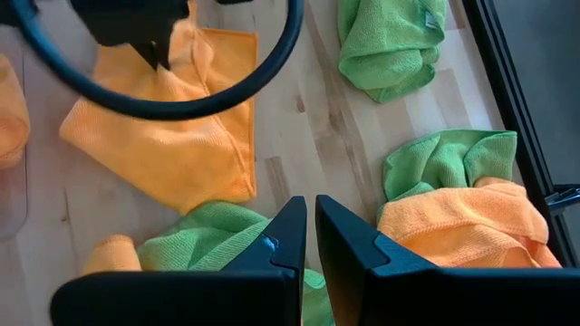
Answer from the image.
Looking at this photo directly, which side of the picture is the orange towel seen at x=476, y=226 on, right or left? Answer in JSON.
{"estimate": "right"}
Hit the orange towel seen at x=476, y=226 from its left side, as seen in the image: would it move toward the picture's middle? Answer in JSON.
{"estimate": "no"}
